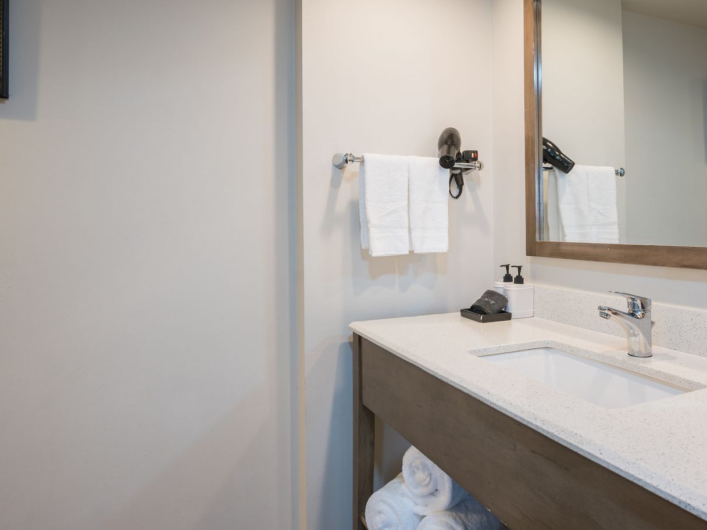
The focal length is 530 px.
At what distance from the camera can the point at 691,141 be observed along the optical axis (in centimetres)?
116

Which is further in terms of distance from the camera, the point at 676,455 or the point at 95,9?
the point at 95,9

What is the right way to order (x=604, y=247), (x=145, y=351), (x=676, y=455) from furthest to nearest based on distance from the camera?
(x=145, y=351)
(x=604, y=247)
(x=676, y=455)

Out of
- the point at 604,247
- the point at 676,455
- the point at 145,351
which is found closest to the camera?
the point at 676,455

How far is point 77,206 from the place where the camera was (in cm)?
160

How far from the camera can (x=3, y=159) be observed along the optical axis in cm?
154

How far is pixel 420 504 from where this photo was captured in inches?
56.7

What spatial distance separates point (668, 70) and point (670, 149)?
0.20 m

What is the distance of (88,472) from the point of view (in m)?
1.65

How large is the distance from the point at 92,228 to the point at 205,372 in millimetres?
527

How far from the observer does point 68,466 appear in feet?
5.37

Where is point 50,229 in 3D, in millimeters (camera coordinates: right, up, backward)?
(-810, 105, -1585)

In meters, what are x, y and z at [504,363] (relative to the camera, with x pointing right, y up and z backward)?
(0.39, -0.25, -1.34)

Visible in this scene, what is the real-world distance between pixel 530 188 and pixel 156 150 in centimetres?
115

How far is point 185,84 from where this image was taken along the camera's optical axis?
65.6 inches

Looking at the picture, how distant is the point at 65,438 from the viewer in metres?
1.63

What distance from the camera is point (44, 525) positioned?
1.62m

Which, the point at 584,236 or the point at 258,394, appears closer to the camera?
the point at 584,236

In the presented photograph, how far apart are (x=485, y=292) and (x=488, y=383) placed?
73 cm

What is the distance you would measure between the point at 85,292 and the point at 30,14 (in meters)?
0.77

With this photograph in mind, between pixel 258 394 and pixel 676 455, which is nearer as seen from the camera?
pixel 676 455

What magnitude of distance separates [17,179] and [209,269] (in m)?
0.54

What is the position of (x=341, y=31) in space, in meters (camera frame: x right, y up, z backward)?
(-0.03, 0.75, -1.67)
